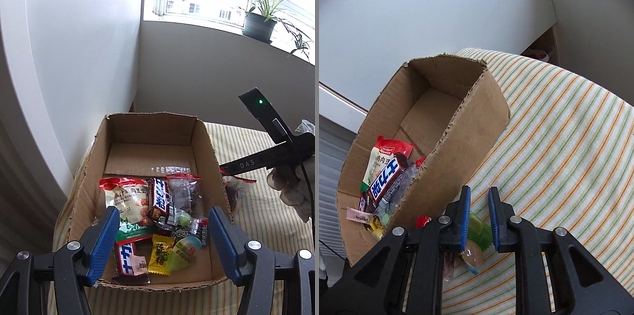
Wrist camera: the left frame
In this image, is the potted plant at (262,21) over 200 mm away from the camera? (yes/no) Yes.
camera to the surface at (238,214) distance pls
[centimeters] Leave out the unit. 22.5
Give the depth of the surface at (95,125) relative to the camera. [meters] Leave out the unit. 0.314
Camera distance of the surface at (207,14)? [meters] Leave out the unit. 0.967
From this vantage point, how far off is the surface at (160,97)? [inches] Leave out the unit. 29.6
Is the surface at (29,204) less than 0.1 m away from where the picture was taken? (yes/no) No.
